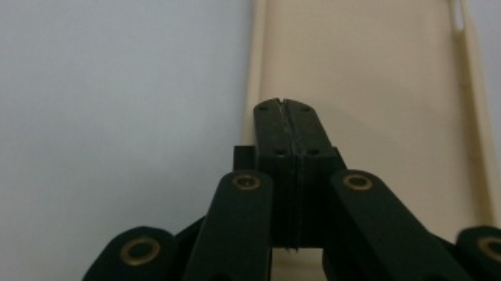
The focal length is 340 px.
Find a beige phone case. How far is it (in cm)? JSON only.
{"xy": [364, 52], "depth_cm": 13.0}
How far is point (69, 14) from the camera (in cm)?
12.9
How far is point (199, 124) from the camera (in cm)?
11.6
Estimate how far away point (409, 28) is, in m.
0.14
